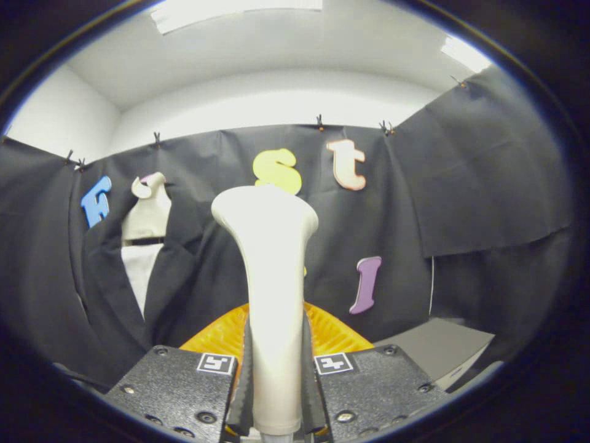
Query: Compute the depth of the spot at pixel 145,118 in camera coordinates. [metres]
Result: Its depth is about 1.003 m.
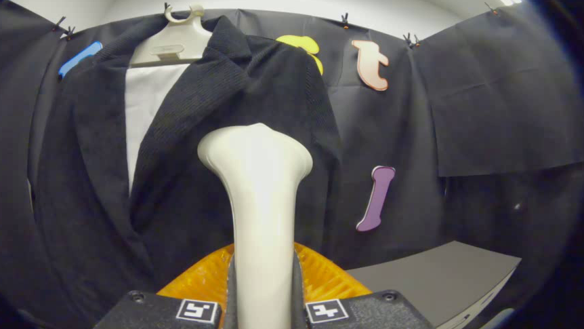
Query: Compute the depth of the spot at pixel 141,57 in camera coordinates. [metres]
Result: Its depth is about 0.212 m.
